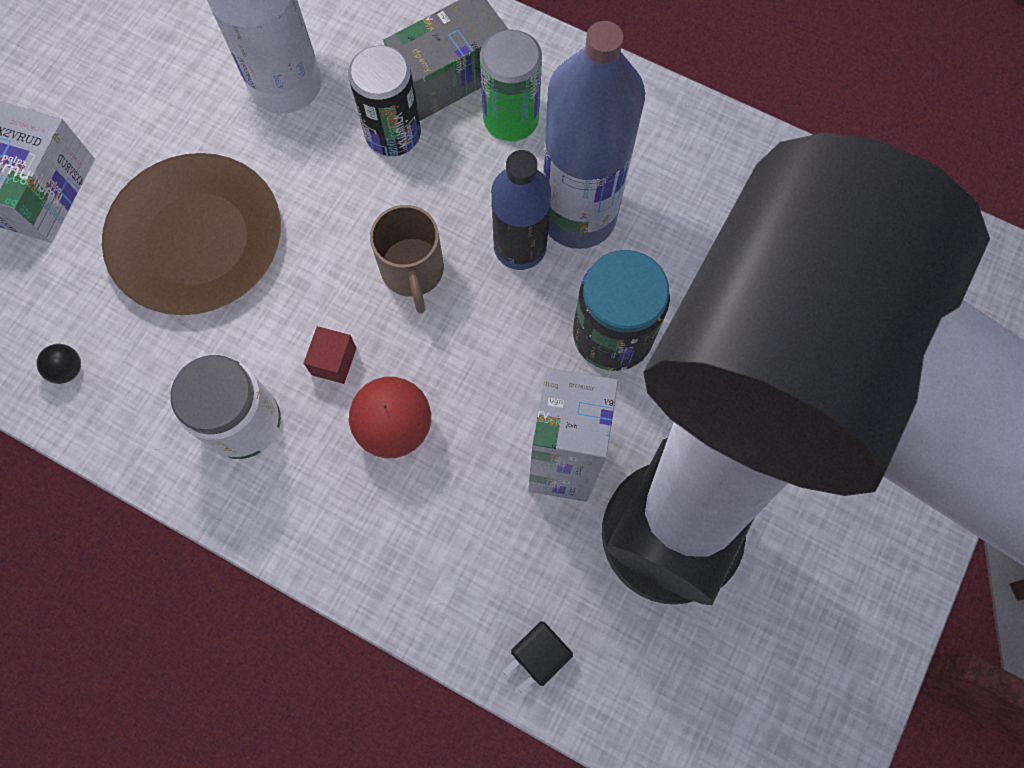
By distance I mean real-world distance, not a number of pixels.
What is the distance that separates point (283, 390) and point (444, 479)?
0.657ft

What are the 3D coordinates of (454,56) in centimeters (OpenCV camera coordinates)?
(-6.4, -36.4, 102.9)

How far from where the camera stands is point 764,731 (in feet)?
2.934

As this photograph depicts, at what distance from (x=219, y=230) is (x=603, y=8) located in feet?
4.620

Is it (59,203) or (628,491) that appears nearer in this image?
(628,491)

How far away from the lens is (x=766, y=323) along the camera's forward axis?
35.4 cm

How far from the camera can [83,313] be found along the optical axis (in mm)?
1021

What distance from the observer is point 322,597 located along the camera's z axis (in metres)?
0.931

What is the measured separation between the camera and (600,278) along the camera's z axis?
0.893 m

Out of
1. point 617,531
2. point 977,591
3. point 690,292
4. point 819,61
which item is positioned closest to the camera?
point 690,292

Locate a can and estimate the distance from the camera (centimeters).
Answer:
(385,100), 96.8 centimeters

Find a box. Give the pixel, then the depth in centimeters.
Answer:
(447, 52), 103.1 centimeters

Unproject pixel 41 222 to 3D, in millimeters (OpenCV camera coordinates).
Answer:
(-517, -177, 1015)

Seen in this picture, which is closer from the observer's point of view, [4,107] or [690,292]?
[690,292]

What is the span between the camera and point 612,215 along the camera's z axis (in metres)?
0.996

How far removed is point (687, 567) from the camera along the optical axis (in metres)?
0.794

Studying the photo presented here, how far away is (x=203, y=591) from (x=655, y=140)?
1.218 meters

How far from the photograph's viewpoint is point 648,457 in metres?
0.973

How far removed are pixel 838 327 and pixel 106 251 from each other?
89.0cm
